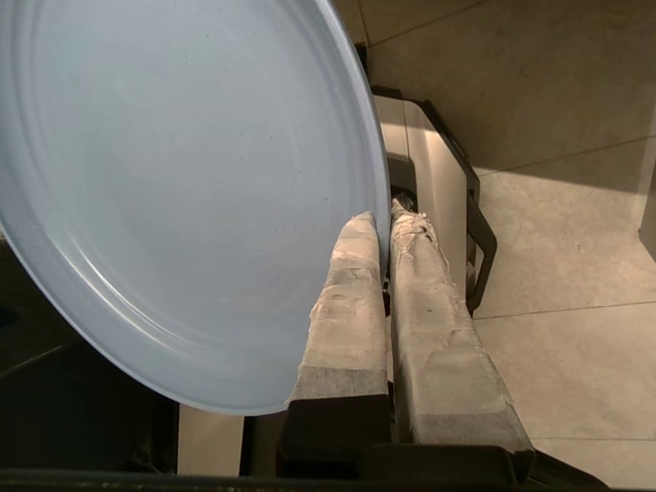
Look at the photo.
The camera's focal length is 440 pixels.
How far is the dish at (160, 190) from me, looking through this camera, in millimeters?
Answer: 194
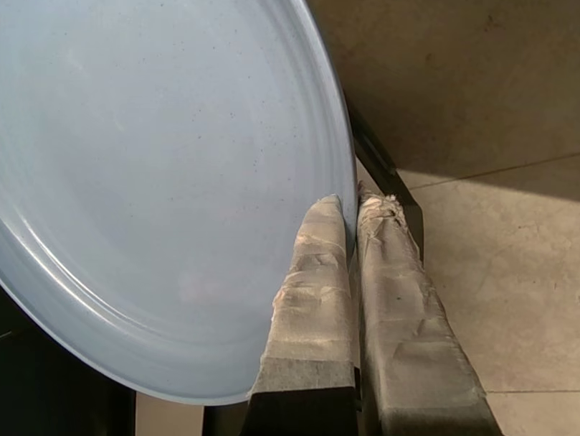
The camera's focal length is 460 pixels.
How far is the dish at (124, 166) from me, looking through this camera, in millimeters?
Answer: 190
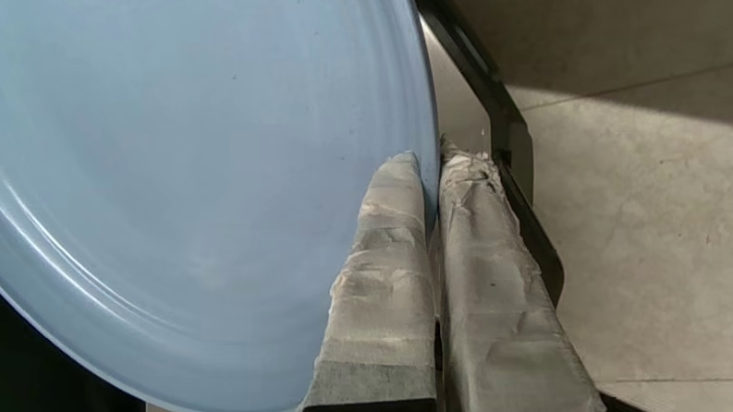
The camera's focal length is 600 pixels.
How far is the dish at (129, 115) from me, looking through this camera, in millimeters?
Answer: 189
